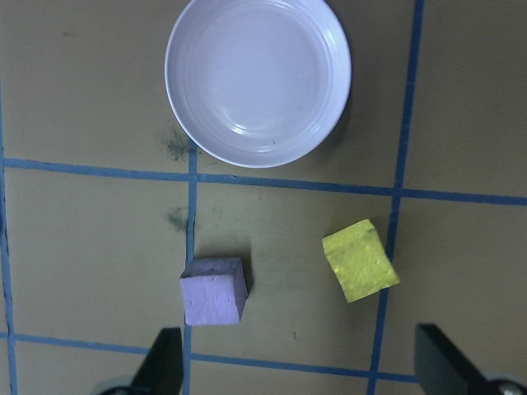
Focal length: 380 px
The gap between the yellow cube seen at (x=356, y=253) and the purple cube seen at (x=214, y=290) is 3.8 inches.
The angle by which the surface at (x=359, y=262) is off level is 1°.
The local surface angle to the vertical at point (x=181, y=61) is 52°.
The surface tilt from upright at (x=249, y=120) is 89°.
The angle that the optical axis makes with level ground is 79°.
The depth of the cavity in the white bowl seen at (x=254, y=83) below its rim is 0.9 inches.
